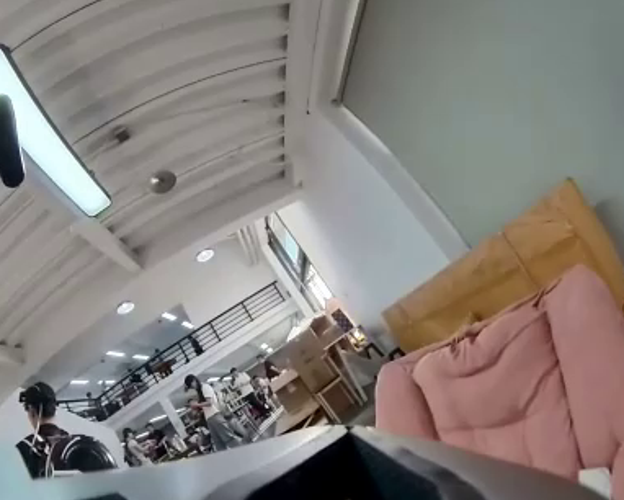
**Question:** Point to a pink chair, then give the depth in meters.
**Answer:** x=544, y=368, 0.3 m

**Question:** Is point x=401, y=247 at less than 1.1 m from the camera?
**Answer:** no

